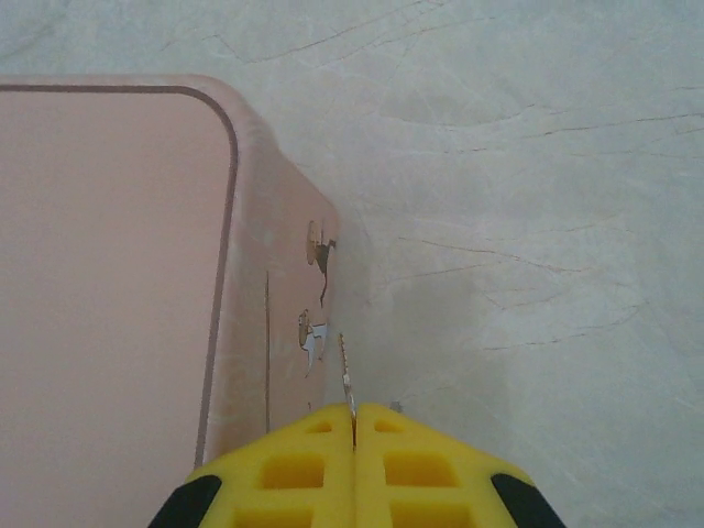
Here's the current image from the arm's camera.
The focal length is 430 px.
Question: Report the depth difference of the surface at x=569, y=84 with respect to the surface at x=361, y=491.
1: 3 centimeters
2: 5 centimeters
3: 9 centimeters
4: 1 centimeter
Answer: 3

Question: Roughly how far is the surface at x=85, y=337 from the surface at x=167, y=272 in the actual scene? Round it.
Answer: 2 centimeters

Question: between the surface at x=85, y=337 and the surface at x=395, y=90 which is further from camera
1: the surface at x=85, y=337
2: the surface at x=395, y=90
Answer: 2

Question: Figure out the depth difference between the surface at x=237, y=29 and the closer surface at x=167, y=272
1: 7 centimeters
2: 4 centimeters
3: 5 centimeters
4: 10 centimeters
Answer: 4

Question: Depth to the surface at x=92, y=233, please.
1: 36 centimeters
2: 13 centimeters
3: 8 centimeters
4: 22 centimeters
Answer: 3

